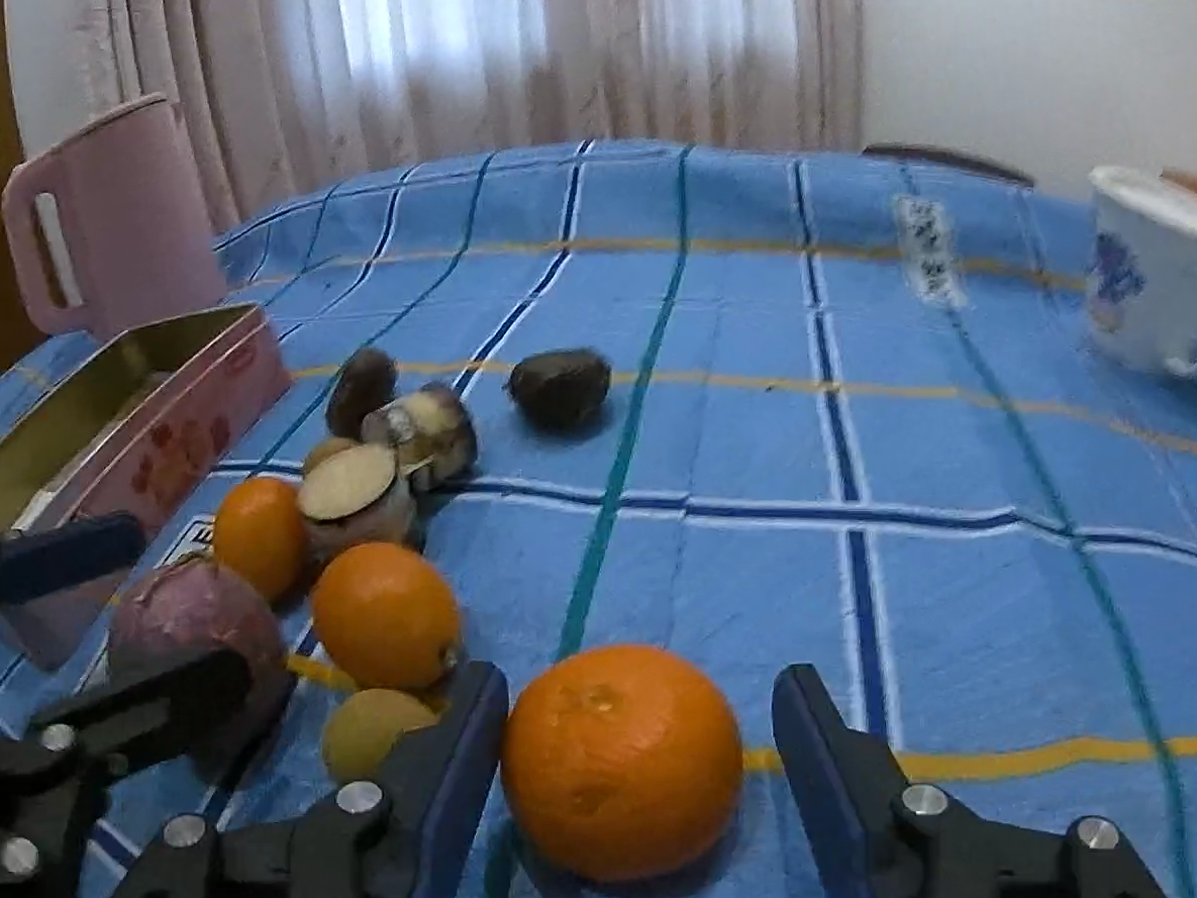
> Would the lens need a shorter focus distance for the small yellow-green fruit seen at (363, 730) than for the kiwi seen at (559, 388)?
Yes
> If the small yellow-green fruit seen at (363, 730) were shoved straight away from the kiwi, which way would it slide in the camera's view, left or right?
Left
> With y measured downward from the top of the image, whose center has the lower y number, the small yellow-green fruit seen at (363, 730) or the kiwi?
The kiwi
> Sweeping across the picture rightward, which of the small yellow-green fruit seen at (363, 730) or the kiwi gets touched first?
The small yellow-green fruit
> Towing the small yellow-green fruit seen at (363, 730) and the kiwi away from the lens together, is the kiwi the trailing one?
No
